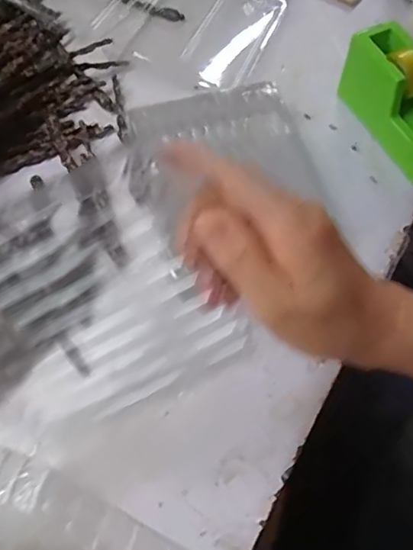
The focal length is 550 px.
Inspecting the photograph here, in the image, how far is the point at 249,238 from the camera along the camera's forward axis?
0.26 meters

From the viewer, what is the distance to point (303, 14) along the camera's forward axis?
583 millimetres

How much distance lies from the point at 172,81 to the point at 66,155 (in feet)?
0.46

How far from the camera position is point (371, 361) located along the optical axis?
297 mm

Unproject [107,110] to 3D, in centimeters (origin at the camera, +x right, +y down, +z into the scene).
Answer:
(-9.3, -15.7, 53.2)

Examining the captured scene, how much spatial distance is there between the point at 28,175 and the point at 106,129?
0.08 meters

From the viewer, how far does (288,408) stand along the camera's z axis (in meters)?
0.40

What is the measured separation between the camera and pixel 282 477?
387 millimetres

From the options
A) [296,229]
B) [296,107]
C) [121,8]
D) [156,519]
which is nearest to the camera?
[296,229]

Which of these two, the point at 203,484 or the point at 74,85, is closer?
the point at 203,484

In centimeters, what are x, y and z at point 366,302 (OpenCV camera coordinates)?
(8.3, 1.4, 27.6)

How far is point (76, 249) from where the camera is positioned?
45.1cm

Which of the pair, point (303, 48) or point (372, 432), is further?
point (303, 48)

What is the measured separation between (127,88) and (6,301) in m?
0.25

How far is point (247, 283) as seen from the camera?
0.859ft

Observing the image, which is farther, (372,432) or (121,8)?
(121,8)

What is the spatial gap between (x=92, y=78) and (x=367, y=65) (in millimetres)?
266

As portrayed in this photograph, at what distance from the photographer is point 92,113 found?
0.53 metres

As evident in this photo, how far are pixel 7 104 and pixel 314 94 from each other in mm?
292

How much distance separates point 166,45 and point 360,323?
1.365 ft

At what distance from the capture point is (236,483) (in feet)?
1.26

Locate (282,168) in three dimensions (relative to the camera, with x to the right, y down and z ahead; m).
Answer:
(0.067, -0.093, 0.470)

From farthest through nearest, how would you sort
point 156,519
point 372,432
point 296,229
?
point 372,432 → point 156,519 → point 296,229
